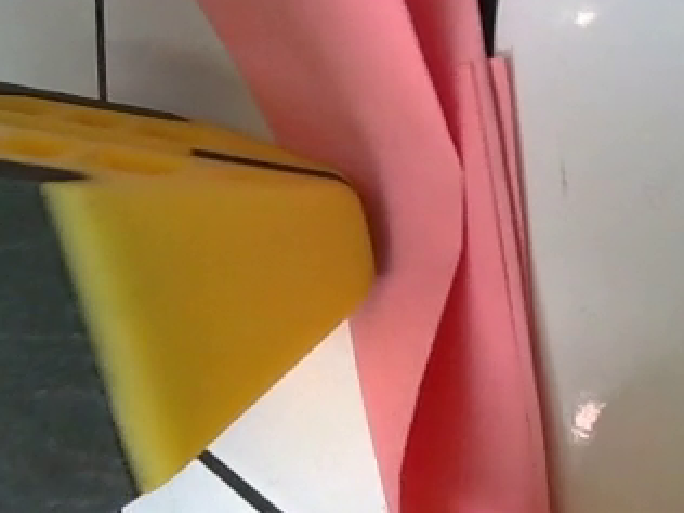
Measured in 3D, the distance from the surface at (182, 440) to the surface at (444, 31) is 0.05 m.
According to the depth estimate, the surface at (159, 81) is 0.16 m from the camera.
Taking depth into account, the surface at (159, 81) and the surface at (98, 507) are 0.09 m apart.
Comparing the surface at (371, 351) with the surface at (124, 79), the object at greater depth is the surface at (124, 79).
